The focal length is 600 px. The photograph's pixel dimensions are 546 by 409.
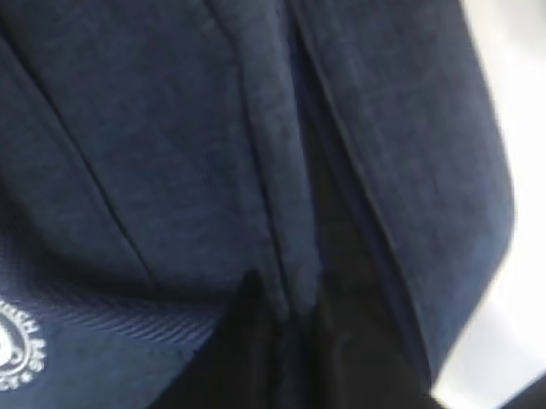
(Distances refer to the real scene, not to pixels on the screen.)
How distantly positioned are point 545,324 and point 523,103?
131mm

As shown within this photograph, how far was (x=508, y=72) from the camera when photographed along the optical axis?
1.050 feet

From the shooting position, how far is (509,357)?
35.9 cm

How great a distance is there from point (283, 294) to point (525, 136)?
26.7 centimetres

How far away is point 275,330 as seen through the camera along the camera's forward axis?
3.93 inches

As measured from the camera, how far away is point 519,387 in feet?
1.199

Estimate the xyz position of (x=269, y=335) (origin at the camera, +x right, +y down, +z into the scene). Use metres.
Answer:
(-0.001, 0.021, 0.097)

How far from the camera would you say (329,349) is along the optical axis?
8.9 cm

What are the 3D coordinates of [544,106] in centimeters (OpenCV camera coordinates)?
(14.9, -5.4, 32.8)

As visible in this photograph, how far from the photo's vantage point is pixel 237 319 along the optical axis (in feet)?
0.323

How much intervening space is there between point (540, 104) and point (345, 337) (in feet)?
0.924

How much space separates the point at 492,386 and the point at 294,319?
29.9 cm

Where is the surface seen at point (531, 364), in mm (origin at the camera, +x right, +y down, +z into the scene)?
(152, 94, 363)

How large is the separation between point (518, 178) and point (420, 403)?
0.943 ft

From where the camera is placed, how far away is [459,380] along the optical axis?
35.6 centimetres

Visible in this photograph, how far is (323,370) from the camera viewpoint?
0.086 m

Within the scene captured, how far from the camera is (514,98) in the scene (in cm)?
32.4

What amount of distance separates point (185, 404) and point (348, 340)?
0.027 metres
